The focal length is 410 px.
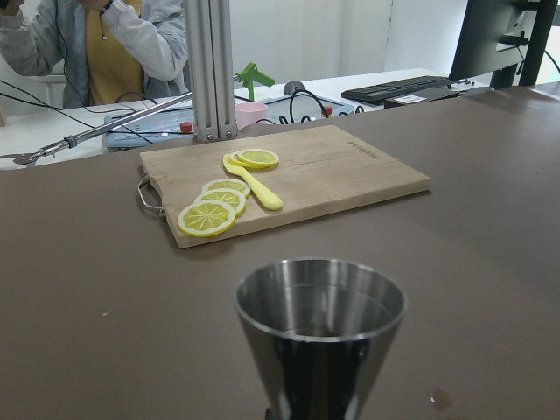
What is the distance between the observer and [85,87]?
126.8 centimetres

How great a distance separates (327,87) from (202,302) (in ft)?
3.989

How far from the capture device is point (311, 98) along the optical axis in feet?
3.971

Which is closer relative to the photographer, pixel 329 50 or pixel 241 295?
pixel 241 295

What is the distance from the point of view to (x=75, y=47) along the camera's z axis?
1.210 m

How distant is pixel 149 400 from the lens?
266 millimetres

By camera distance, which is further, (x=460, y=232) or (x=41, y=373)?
(x=460, y=232)

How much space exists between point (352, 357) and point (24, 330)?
1.029ft

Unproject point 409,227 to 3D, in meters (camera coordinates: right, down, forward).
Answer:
(0.144, 0.016, 0.453)

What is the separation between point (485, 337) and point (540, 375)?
4.3 cm

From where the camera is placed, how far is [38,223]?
1.482 ft

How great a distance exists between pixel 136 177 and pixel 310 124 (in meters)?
0.338

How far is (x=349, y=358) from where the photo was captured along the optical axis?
0.097 metres

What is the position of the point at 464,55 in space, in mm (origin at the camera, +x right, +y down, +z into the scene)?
(432, -369, 956)

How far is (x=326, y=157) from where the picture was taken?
579mm

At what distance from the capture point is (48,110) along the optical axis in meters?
1.160

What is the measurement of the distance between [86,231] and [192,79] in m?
0.304

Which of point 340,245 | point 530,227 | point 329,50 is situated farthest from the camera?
point 329,50

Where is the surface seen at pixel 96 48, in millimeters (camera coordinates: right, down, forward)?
(-553, -493, 1221)

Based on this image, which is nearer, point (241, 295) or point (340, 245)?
point (241, 295)

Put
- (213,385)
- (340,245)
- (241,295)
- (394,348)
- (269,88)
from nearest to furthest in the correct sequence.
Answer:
(241,295) < (213,385) < (394,348) < (340,245) < (269,88)

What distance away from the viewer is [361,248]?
41.7cm

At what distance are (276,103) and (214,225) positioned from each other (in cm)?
81.7
